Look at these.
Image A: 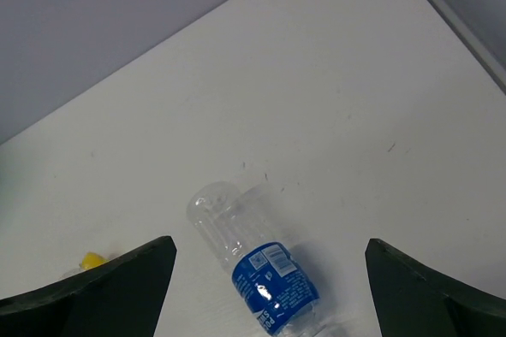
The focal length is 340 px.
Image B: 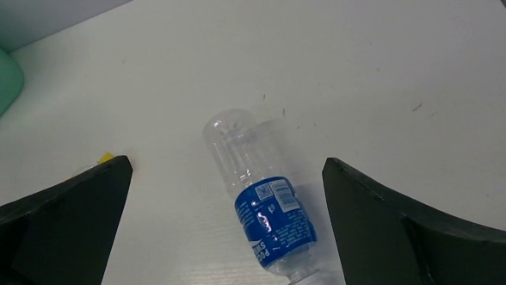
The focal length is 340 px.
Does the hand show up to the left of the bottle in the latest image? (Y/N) Y
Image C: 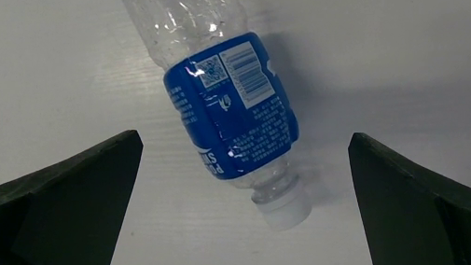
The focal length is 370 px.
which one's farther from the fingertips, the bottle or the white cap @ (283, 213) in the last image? white cap
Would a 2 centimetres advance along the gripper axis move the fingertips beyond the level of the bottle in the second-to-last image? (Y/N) N
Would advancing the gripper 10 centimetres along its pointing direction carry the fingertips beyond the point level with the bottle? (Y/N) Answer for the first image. Y
